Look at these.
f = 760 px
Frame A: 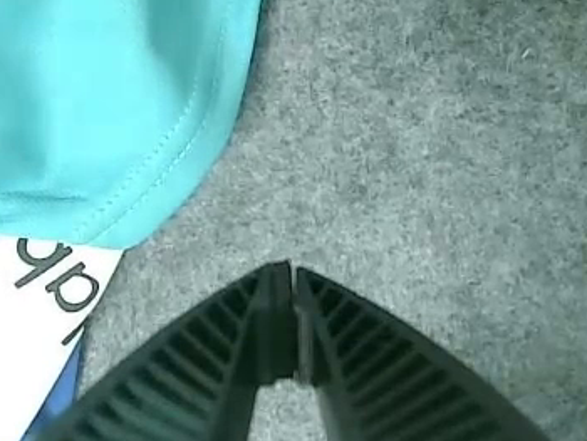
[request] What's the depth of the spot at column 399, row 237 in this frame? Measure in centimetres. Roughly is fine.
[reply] 24
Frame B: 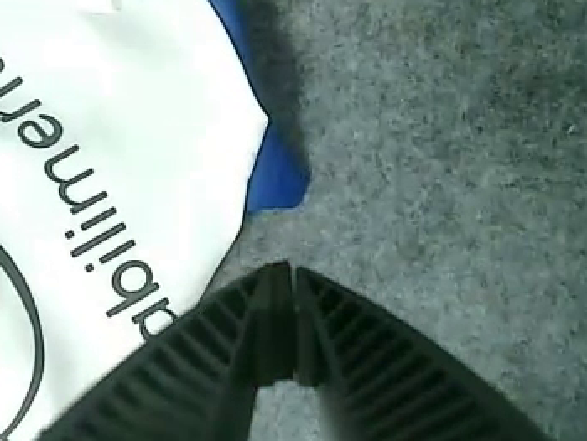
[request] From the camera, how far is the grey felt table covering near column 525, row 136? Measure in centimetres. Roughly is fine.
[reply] 25
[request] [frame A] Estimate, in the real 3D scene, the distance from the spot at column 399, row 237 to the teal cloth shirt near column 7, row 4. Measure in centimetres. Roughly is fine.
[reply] 13
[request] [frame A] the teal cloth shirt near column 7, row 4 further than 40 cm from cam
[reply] No.
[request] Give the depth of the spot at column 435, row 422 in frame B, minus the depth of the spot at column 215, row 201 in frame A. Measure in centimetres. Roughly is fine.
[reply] -15
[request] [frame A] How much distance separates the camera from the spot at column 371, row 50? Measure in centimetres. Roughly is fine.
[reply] 23
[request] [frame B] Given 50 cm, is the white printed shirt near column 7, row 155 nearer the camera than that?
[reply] Yes.
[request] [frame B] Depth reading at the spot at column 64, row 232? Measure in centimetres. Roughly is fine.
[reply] 24
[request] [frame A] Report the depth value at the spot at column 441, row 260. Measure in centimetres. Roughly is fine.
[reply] 24
